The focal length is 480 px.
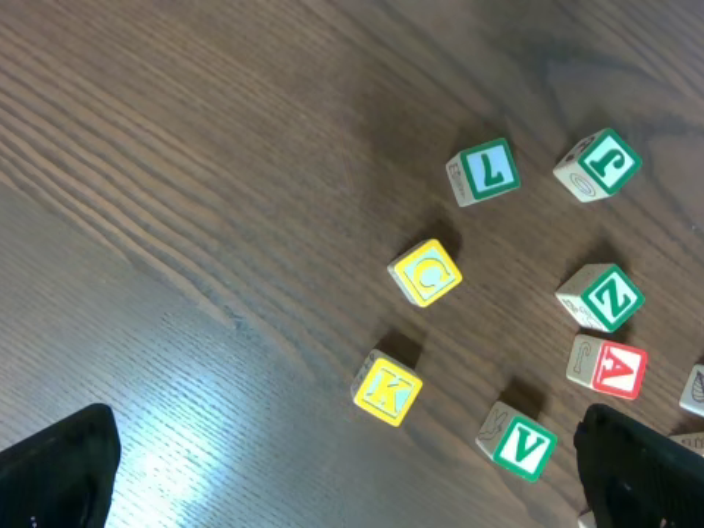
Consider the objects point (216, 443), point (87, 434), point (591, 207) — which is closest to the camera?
point (87, 434)

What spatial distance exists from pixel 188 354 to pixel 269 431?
0.070m

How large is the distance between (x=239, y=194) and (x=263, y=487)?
0.601 feet

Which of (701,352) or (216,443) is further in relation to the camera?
(701,352)

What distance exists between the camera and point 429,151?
12.10 inches

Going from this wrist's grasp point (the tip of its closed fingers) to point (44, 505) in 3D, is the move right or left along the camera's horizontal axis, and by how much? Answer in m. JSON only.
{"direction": "left", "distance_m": 0.045}

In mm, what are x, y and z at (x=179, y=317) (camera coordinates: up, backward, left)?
(-33, -293, 107)

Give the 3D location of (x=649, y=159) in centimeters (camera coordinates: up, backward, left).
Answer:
(7.0, -31.8, -19.8)

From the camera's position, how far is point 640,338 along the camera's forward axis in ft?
1.030

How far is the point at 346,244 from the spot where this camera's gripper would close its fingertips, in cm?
21.2

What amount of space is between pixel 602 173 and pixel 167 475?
320 mm

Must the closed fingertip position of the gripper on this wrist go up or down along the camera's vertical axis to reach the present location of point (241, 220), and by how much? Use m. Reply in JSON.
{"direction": "up", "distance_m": 0.061}

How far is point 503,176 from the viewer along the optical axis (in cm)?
27.9

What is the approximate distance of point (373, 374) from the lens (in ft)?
0.887

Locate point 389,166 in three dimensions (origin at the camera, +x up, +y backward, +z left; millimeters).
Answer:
(62, -305, -24)

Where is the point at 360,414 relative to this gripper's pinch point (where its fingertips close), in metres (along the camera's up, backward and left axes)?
(-0.061, -0.204, -0.007)

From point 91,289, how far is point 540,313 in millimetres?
283

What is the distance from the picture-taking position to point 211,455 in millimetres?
292

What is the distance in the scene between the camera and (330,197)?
11.88 inches

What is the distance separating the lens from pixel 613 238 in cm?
31.5

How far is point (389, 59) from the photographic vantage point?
30.7cm

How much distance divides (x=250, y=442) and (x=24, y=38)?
288 millimetres

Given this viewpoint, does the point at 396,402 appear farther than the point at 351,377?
No

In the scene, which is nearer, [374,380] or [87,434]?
[87,434]

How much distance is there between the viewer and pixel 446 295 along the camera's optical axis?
30.5 cm

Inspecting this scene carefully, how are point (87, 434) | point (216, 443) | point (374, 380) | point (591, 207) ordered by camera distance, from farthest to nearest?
1. point (591, 207)
2. point (216, 443)
3. point (374, 380)
4. point (87, 434)
